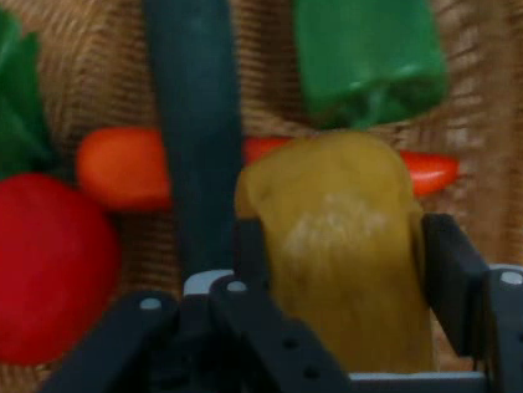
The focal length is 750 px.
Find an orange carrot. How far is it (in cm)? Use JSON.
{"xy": [121, 168], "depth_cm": 33.9}
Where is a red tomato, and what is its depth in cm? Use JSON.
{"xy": [29, 266], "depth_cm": 30.6}
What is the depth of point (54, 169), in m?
0.356
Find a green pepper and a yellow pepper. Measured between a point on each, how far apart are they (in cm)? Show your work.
Green pepper: pixel (367, 27), depth ≈ 31.2 cm
Yellow pepper: pixel (343, 245), depth ≈ 18.7 cm
Gap in the image plane ≈ 8.3 cm
Depth gap = 31.2 - 18.7 = 12.5 cm
Distance = √(gap in the image plane² + depth gap²) = √(8.3² + 12.5²) = 15.0 cm
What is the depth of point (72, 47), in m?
0.388
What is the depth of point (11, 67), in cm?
35.9
